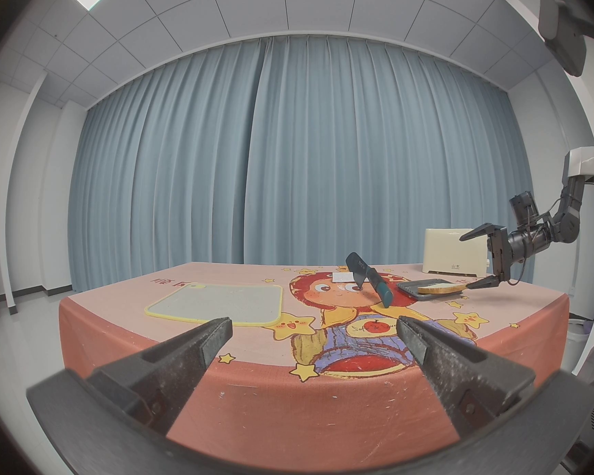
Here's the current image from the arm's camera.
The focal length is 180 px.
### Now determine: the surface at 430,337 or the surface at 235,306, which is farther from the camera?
the surface at 235,306

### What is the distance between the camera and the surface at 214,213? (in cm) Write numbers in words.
one hundred twenty-three centimetres

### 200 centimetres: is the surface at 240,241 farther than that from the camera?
no

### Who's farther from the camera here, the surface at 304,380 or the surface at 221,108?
the surface at 221,108

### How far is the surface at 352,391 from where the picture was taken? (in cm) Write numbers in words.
fourteen centimetres

